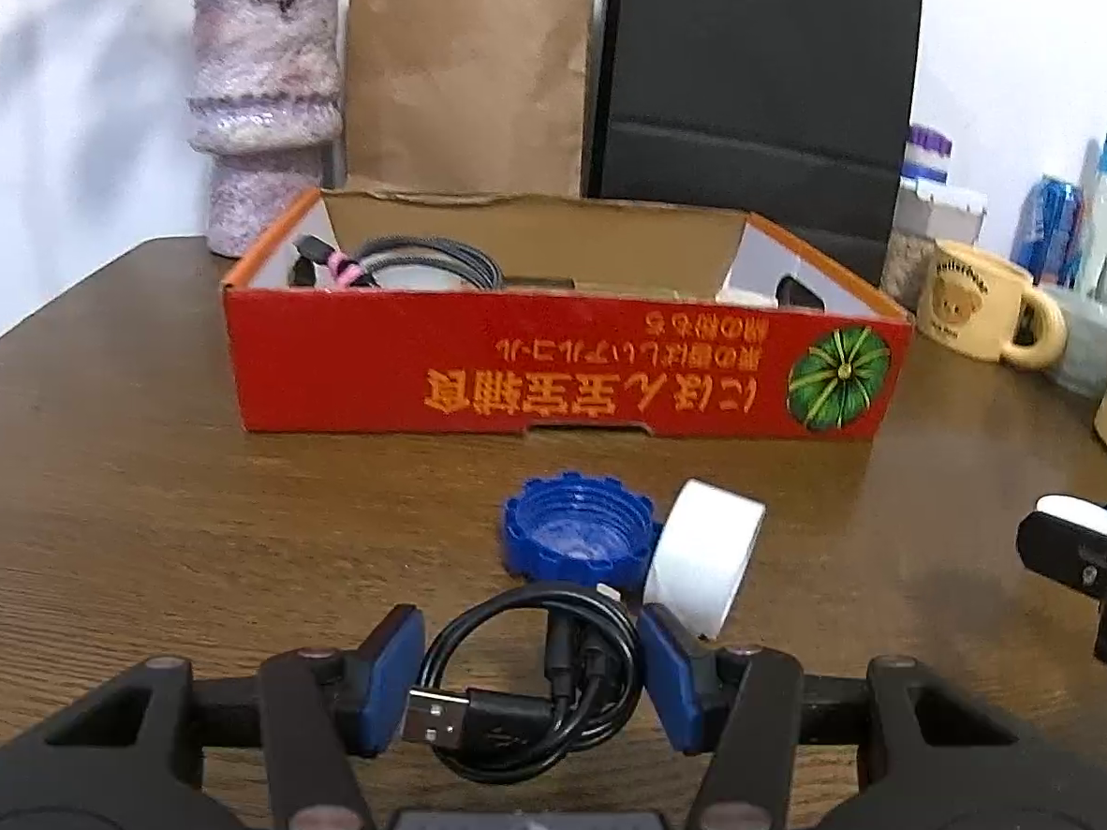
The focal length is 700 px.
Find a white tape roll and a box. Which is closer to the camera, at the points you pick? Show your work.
White tape roll: at (705, 547), depth ≈ 19.9 cm
Box: at (632, 314), depth ≈ 28.8 cm
Compare the depths: 19.9 < 28.8
Closer to the camera: white tape roll
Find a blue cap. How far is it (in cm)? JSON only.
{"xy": [570, 526], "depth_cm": 24.0}
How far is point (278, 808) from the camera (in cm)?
6.1
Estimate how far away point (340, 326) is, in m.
0.277
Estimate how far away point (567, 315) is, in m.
0.285
